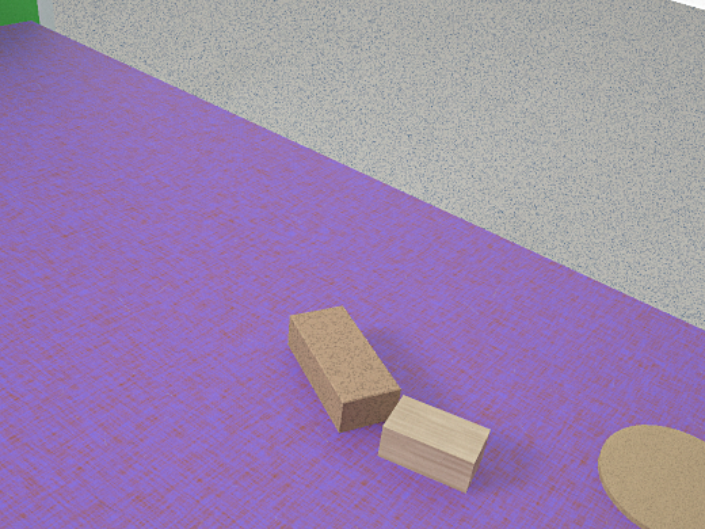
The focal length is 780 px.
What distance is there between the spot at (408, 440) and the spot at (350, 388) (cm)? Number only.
5.2
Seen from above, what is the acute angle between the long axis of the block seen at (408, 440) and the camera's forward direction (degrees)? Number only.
68
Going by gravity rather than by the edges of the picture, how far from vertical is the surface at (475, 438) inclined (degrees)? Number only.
89
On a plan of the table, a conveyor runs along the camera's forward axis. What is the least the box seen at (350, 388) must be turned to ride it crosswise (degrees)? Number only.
66
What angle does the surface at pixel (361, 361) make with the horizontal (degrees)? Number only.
0
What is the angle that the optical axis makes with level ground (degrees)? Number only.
33
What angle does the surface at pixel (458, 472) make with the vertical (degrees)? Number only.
0
